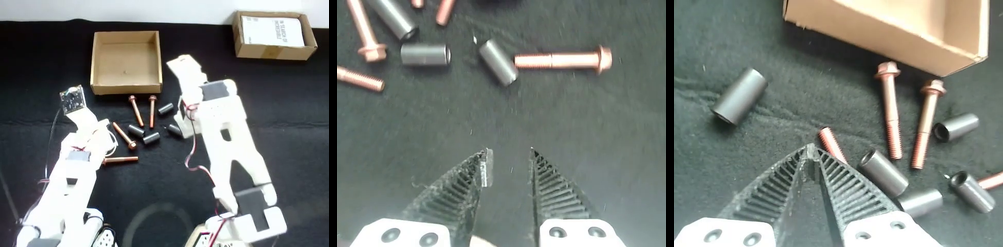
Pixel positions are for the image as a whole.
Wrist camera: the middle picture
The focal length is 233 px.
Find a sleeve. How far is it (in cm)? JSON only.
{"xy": [497, 62], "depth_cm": 18.5}
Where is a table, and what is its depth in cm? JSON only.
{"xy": [594, 128], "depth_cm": 21.3}
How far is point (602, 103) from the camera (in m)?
0.207
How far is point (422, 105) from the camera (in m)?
0.207
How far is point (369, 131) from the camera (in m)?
0.214
